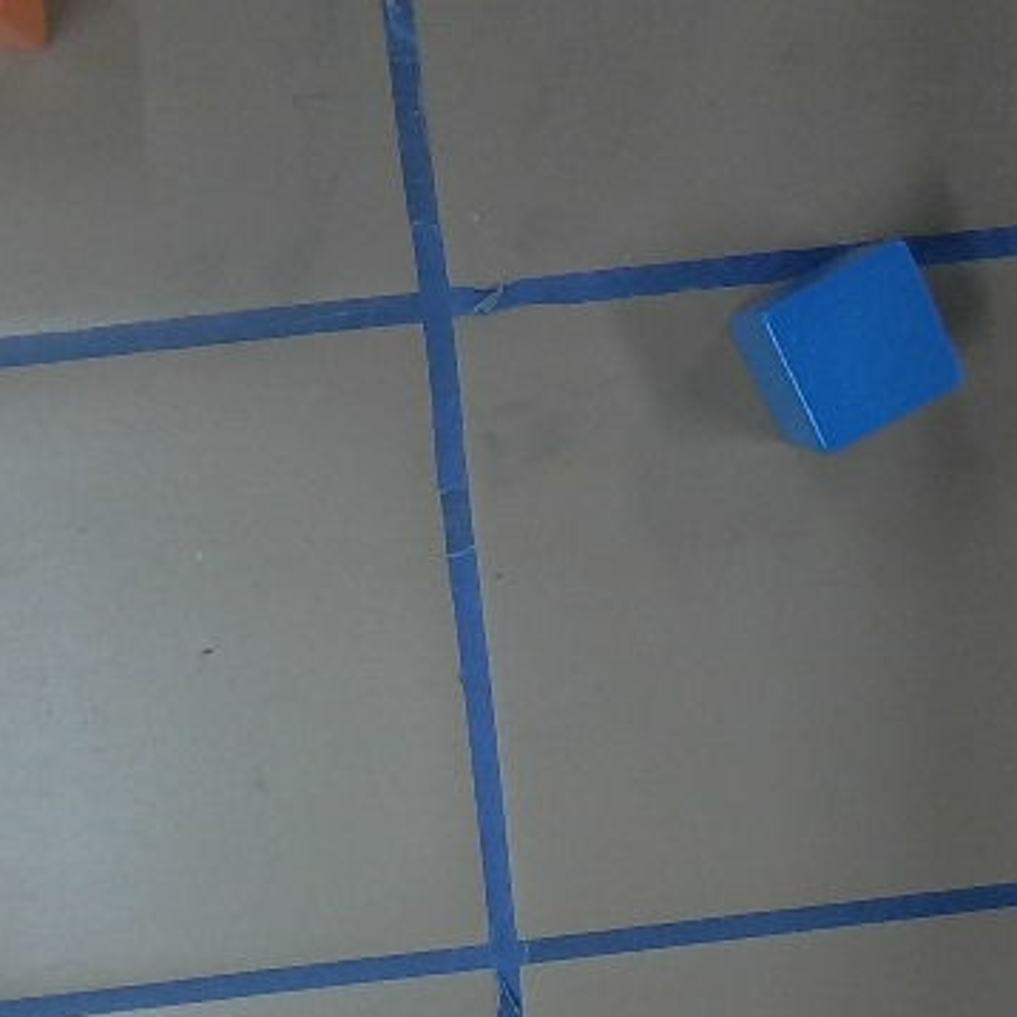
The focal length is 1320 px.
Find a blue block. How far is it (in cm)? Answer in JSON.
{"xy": [847, 353], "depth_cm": 40.4}
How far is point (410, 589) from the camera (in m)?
0.467
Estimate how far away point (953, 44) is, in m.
0.432
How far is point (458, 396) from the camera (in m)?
0.452
